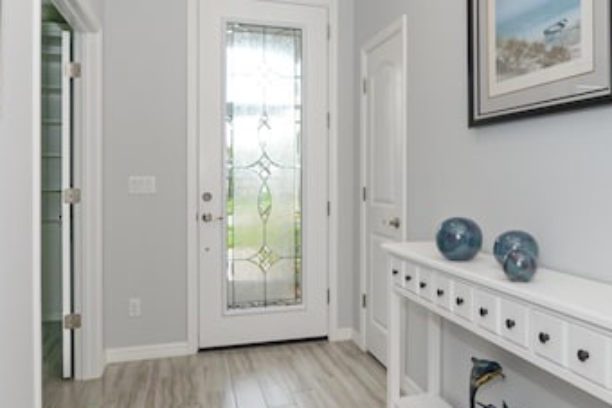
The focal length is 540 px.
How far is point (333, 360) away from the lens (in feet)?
11.3

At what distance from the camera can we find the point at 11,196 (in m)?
1.74

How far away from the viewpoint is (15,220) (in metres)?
1.77

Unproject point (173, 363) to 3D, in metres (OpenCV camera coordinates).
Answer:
(-0.80, 0.99, 3.50)

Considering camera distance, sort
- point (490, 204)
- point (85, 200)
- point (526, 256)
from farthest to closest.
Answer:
point (85, 200)
point (490, 204)
point (526, 256)

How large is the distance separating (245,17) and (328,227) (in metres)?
1.54

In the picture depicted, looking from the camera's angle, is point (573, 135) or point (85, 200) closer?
point (573, 135)

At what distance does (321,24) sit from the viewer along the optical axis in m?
3.72

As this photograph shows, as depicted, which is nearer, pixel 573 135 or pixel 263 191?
pixel 573 135

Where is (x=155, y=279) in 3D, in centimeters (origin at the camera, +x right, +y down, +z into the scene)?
(-95, 48, 360)

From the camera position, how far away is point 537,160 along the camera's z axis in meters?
1.77

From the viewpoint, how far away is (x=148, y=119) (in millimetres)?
3532

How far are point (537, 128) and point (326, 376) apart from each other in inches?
79.2

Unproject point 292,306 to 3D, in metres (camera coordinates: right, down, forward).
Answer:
(-0.08, 0.71, 3.81)

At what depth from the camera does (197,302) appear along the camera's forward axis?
3658mm

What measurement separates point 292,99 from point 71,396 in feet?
7.18

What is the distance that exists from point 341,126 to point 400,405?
202 centimetres

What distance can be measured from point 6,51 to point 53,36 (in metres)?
1.87

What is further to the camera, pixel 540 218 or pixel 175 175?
pixel 175 175

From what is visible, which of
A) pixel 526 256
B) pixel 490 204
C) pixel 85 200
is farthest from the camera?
pixel 85 200

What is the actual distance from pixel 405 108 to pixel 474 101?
0.74m

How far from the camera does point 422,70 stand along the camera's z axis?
2675 mm

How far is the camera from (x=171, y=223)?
11.8 ft
